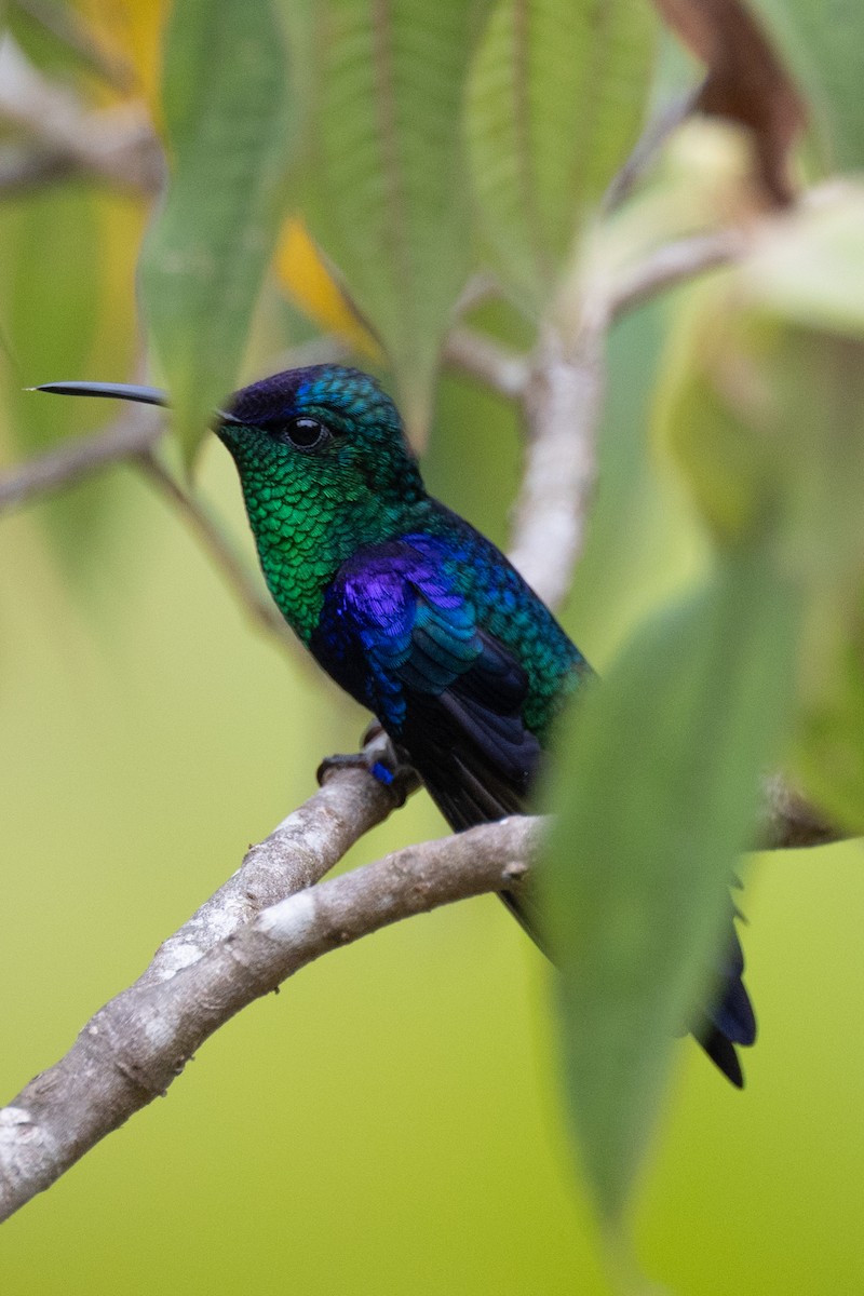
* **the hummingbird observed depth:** 20.9 centimeters
